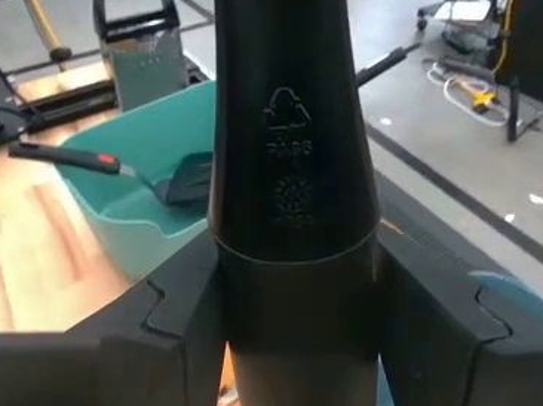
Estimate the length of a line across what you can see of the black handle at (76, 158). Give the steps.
Real size ≈ 11.7 cm
Opposite edges: (9, 147), (120, 166)
Size in the image = √((120 - 9)² + (166 - 147)²) = 113 px
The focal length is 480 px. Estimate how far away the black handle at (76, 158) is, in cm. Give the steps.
Depth = focal length · real size / size in the image = 480 · 11.7 / 113 = 49.7 cm
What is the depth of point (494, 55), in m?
2.52
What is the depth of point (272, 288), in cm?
8.1
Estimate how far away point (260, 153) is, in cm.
7.4
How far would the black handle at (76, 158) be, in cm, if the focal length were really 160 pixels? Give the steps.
Depth = focal length · real size / size in the image = 160 · 11.7 / 113 = 16.6 cm
